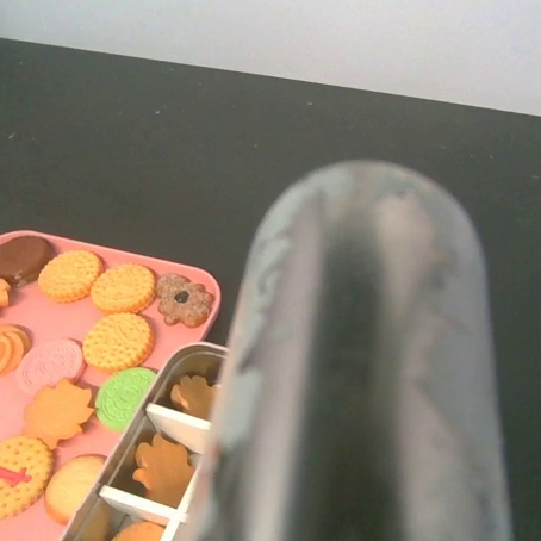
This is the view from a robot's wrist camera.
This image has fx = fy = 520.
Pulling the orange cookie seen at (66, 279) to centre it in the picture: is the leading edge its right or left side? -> right
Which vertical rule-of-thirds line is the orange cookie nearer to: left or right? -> left
